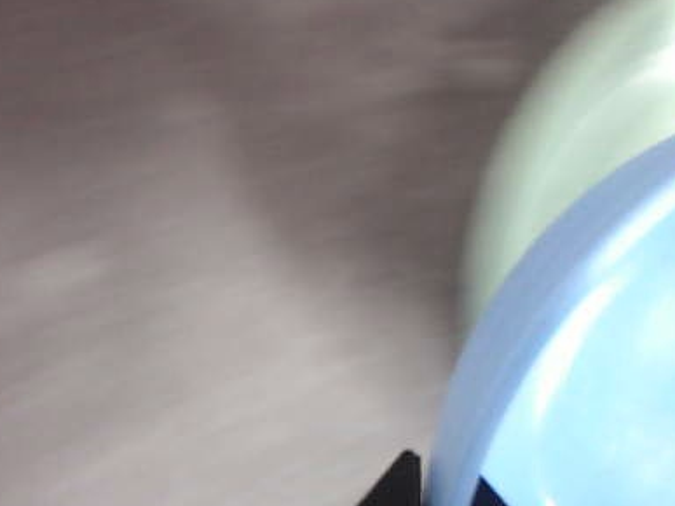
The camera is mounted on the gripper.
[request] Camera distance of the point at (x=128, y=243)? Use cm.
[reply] 21.4 centimeters
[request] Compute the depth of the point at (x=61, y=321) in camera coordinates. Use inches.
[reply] 8.3 inches
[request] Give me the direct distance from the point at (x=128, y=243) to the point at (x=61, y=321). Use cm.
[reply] 2.5 centimeters
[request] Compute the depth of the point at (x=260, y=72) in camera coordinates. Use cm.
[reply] 21.9 centimeters
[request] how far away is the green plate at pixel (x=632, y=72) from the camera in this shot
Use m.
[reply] 0.233 meters
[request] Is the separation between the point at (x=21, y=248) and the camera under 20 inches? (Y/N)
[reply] Y
